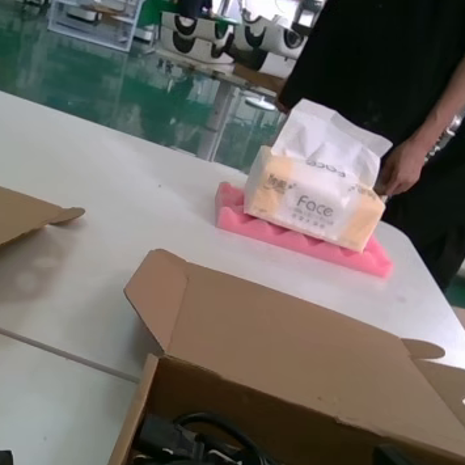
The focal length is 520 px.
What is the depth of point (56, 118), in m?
0.871
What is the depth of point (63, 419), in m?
0.330
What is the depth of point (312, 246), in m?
0.647
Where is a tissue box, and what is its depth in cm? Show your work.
Pixel: (317, 194)
Edge pixels: (259, 150), (377, 194)
Apparent span = √((377 - 259)² + (194 - 150)²) = 126 px
Actual span ≈ 15.6 cm
Distance from the camera = focal length × actual span / apparent span = 520 × 15.6 / 126 = 64.4 cm
